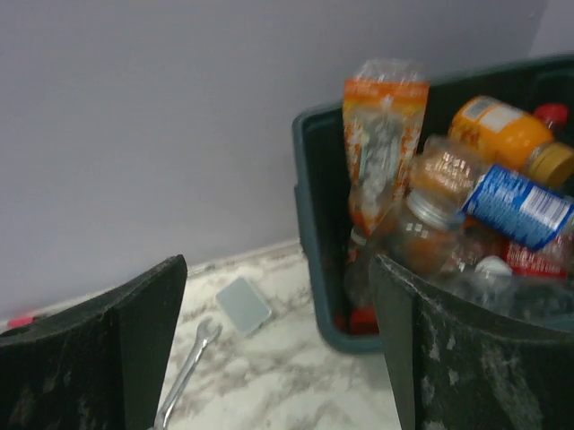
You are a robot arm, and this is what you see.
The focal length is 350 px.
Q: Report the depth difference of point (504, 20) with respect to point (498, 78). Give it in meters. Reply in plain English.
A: The depth gap between point (498, 78) and the farther point (504, 20) is 0.061 m.
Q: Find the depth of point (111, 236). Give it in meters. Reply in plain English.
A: Point (111, 236) lies at roughly 0.618 m from the camera.
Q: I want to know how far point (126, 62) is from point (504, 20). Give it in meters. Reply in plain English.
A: Point (504, 20) lies at a distance from point (126, 62) of about 0.467 m.
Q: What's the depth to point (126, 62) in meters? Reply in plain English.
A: The distance between the lens and point (126, 62) is 0.398 m.
